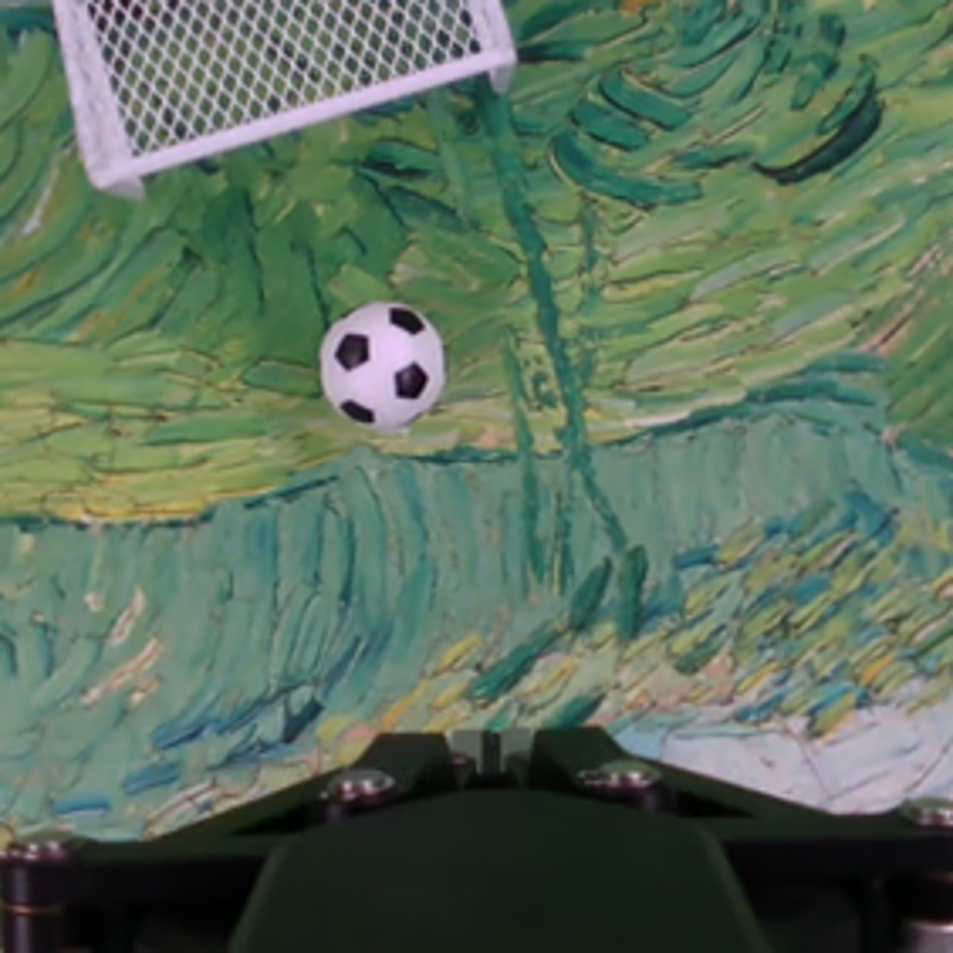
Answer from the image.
Question: Could a parallel gripper set to 7 centimeters close around the toy soccer ball? Reply YES or NO.
Answer: YES.

Question: Give the depth of the toy soccer ball relative to the camera.
Answer: 41.2 centimeters.

